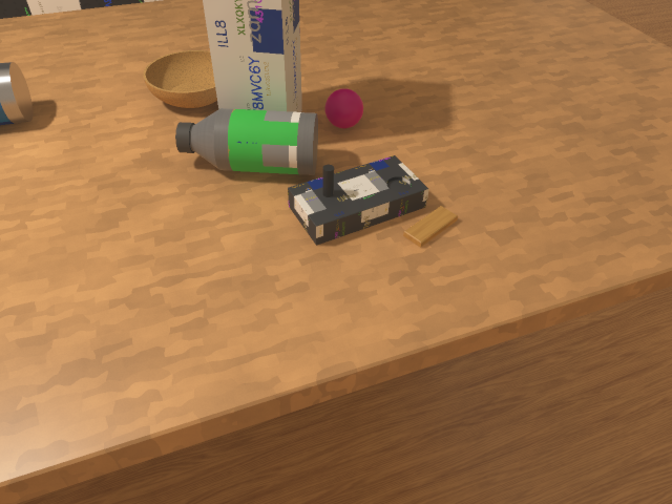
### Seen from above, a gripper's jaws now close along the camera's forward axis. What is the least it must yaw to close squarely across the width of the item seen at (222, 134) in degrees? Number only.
4

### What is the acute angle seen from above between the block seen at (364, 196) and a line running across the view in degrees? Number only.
28

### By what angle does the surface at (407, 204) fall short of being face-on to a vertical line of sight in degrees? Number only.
90

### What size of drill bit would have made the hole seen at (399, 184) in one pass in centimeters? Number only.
2.3

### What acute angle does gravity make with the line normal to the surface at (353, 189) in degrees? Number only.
0

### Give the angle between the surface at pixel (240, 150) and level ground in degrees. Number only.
74

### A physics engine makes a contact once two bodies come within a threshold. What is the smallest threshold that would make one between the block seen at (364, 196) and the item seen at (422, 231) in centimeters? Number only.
1.2

